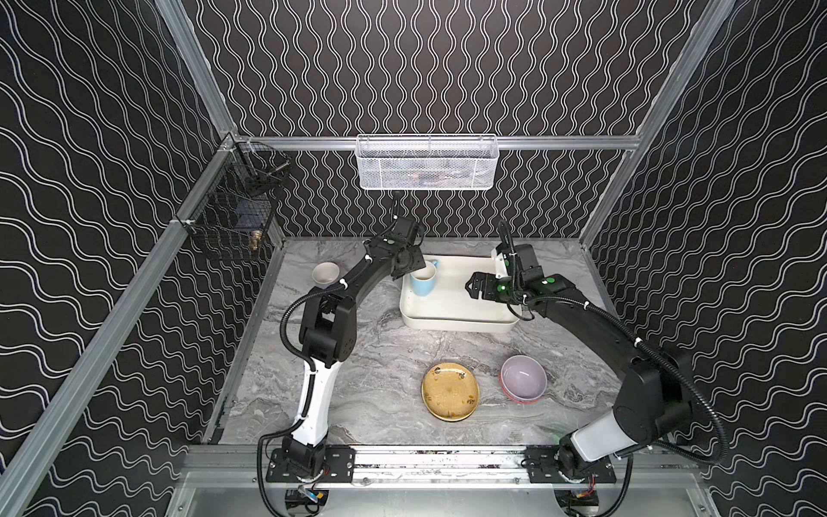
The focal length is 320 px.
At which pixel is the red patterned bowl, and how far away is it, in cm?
(509, 395), 80.3 cm
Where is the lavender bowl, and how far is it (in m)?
(523, 378), 0.857 m
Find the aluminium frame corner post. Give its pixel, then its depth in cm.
(214, 98), 83.6 cm
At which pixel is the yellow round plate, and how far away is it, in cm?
(450, 391), 84.7 cm
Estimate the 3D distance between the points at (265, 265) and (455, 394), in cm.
81.8
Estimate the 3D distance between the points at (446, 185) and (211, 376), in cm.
83.4
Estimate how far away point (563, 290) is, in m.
0.60
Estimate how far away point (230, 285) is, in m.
0.96
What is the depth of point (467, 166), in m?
0.96
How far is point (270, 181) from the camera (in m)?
0.93
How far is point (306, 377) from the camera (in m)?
0.61
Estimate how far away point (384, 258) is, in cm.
69.7
